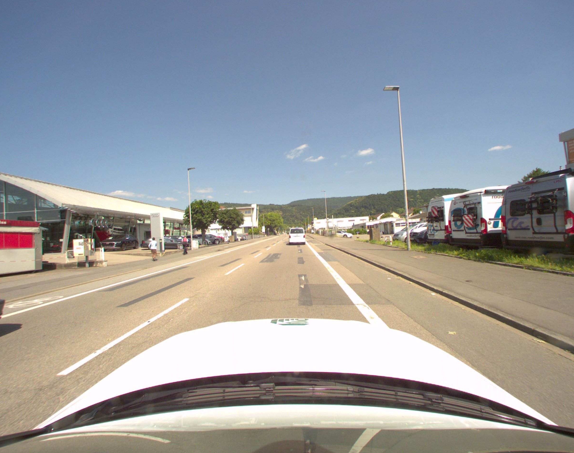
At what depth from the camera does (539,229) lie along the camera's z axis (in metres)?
6.89

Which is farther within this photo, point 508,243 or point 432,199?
point 432,199

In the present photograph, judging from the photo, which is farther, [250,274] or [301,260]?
[301,260]

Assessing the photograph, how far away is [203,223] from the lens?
1179 inches

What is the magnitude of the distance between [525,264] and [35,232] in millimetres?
21397

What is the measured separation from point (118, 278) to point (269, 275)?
288 inches

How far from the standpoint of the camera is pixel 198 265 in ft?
40.8

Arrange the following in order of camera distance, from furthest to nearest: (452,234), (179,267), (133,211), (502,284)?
(133,211) → (179,267) → (452,234) → (502,284)

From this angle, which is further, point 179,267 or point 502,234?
point 179,267

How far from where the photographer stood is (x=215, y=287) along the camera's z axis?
22.1 ft

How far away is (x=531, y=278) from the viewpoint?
5.38 m

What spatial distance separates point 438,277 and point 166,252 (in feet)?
69.5

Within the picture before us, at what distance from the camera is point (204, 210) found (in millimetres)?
30335

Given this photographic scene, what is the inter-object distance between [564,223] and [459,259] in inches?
116

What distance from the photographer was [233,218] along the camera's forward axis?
4415 cm

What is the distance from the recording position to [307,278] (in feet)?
24.5

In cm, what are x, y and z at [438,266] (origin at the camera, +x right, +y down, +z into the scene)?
(519, 134, 794)

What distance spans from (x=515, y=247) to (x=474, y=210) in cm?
214

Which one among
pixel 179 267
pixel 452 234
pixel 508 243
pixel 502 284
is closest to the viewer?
pixel 502 284

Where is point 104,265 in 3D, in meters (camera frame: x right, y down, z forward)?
(-11.27, 2.40, 14.24)

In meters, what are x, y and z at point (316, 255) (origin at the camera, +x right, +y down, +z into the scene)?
(1.89, 1.82, 14.93)

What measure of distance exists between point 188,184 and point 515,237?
26.5 metres

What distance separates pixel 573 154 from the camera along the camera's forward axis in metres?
25.8
